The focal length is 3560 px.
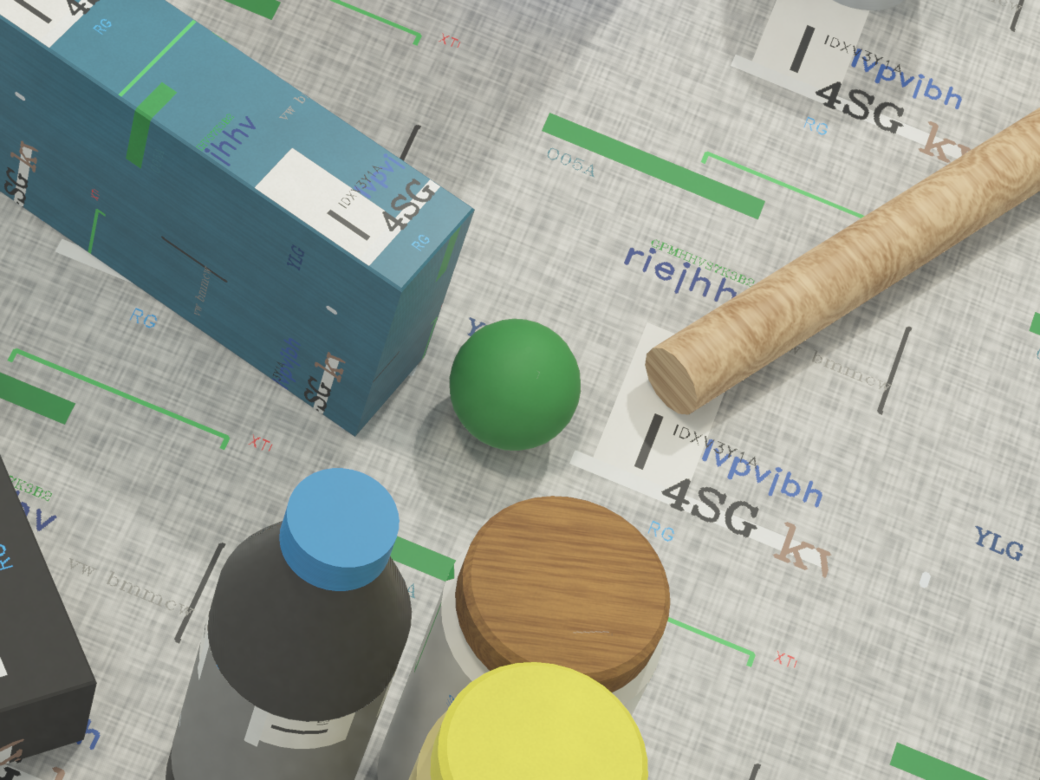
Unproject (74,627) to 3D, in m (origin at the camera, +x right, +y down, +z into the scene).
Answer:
(-0.136, 0.072, 1.086)

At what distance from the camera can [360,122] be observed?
1208 millimetres

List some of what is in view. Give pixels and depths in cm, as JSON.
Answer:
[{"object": "jar", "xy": [536, 610], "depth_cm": 97.0}]

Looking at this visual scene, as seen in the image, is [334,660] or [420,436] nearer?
[334,660]

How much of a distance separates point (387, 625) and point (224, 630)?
0.146 feet

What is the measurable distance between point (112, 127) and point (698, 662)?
0.25 metres

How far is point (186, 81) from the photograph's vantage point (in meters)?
1.09

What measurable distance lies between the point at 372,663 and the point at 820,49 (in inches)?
15.27

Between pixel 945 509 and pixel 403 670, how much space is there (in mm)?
196

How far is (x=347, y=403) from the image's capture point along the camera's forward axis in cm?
113.0

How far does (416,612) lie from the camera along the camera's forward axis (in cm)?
111.3

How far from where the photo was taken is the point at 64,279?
1151mm

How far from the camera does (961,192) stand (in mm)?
1212

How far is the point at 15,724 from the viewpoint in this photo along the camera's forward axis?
1035mm

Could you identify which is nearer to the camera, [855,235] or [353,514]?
[353,514]

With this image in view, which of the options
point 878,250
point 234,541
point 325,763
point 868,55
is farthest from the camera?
point 868,55

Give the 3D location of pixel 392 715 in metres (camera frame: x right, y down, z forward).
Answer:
(-0.039, 0.100, 1.092)

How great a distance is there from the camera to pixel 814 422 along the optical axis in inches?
46.51
